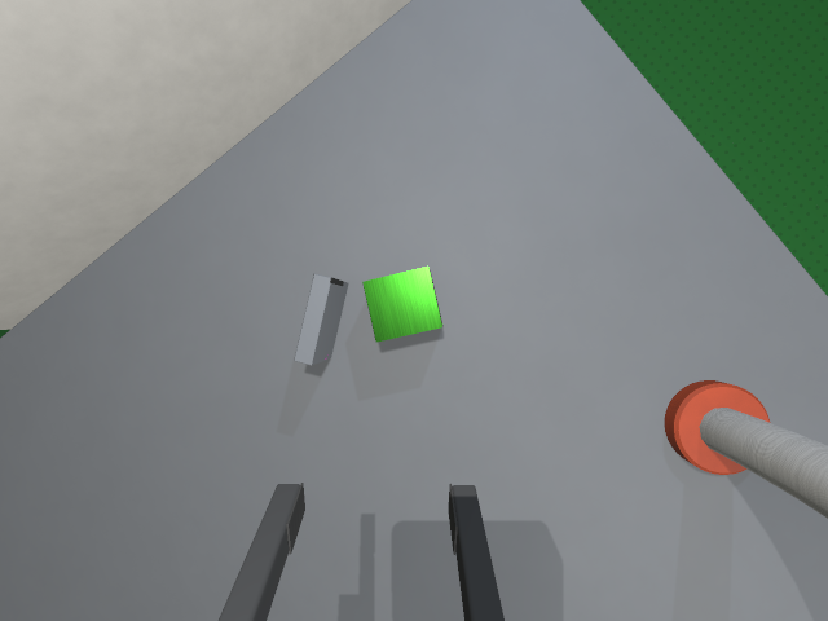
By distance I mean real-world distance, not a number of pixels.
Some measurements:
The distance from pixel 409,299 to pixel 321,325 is 88 millimetres.
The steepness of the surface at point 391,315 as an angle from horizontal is 0 degrees.
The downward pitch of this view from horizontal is 85 degrees.
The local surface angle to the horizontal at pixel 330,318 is 90 degrees.
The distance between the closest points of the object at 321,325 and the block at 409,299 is 27 millimetres.
